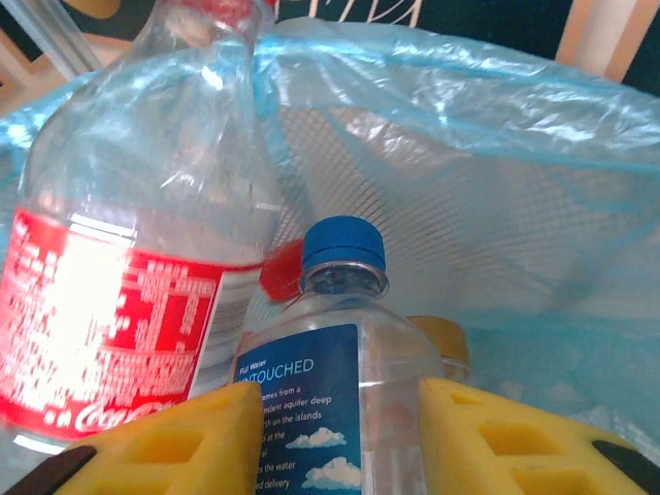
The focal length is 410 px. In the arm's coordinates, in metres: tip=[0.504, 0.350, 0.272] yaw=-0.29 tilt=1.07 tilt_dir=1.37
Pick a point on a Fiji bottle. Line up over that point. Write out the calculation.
Fiji bottle: pixel (337, 365)
Where the gripper would land: (338, 402)
Offset right in the image ≈ 0.002 m
Offset up in the image ≈ 0.005 m
Image right, in the arm's axes = (cos(yaw), sin(yaw)) = (cos(-0.29), sin(-0.29)) = (0.958, -0.286)
Image up, in the arm's axes = (-sin(yaw), cos(yaw)) = (0.286, 0.958)
Move = offset right × image right + offset up × image up = 0.002 × (0.958, -0.286) + 0.005 × (0.286, 0.958) = (0.003, 0.004) m
New position = tip + move = (0.504, 0.350) + (0.003, 0.004) = (0.507, 0.354) m
Distance to move = √(0.003² + 0.004²) = 0.005 m
Lined up already (within 0.02 m)? 0.005 < 0.02, so yes
